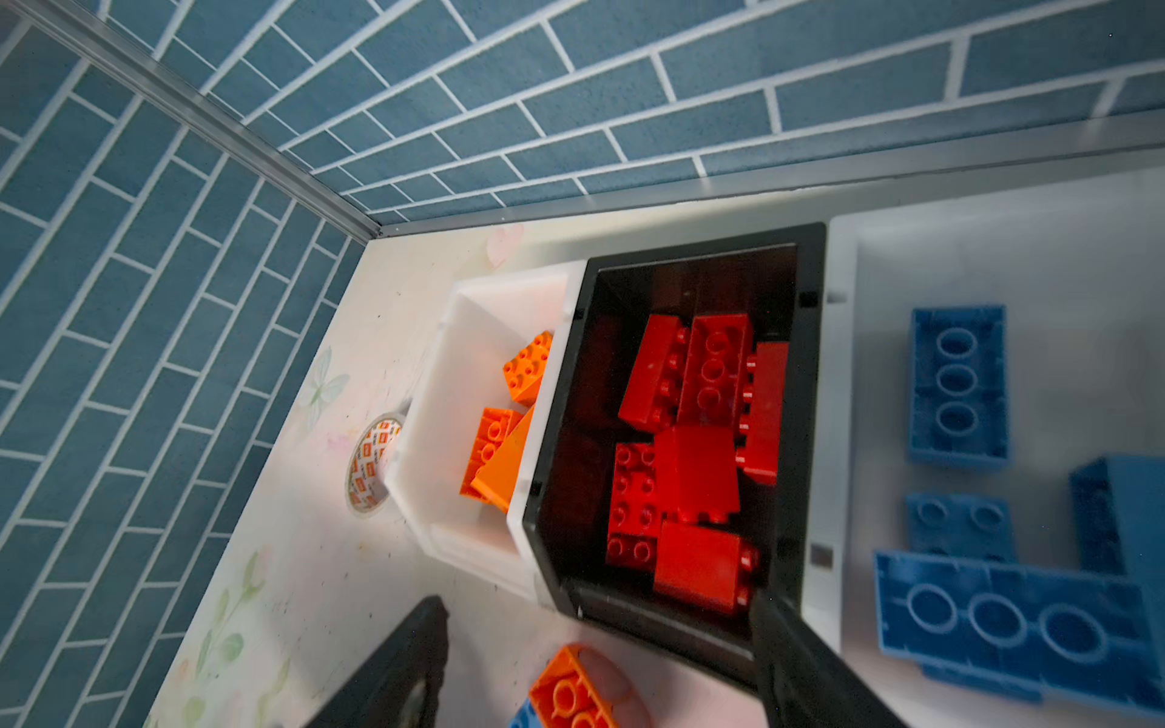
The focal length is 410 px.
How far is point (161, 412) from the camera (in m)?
0.506
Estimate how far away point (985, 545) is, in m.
0.154
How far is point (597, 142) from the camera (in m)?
0.343
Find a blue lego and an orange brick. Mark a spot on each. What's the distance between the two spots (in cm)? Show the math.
Blue lego: pixel (956, 355), depth ≈ 18.2 cm
Orange brick: pixel (523, 370), depth ≈ 31.6 cm
Difference in the image plane ≈ 21.3 cm
Depth difference = 31.6 - 18.2 = 13.4 cm
Distance = √(difference in the image plane² + depth difference²) = √(21.3² + 13.4²) = 25.2 cm
